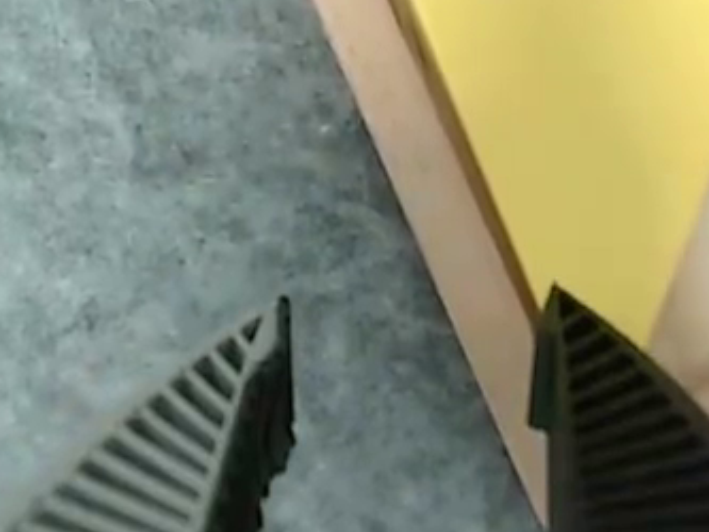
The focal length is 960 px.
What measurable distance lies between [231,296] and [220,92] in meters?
0.03

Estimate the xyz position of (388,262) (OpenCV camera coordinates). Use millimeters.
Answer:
(5, 0, 138)

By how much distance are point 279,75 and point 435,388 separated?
5.0 cm

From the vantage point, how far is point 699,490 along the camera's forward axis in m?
0.09

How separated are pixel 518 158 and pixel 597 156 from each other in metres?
0.01

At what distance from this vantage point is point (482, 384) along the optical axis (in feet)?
0.45

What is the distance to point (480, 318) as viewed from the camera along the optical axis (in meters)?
0.14

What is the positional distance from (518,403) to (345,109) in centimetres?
4.8

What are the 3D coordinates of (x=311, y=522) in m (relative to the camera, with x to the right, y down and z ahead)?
(-0.006, 0.036, 0.140)

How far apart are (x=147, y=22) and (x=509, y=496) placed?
8.5 centimetres

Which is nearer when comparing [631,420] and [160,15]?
[631,420]

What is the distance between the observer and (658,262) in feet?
0.43

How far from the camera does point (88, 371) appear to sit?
142mm

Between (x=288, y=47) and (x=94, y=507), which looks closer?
(x=94, y=507)

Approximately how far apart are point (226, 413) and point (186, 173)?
0.167 feet

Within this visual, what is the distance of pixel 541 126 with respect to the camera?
0.429 ft

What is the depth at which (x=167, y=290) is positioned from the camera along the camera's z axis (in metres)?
0.14

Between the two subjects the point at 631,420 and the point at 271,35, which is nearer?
the point at 631,420

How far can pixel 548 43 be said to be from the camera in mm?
130

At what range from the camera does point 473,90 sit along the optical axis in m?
0.13

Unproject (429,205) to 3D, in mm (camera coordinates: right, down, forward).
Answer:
(10, -8, 134)
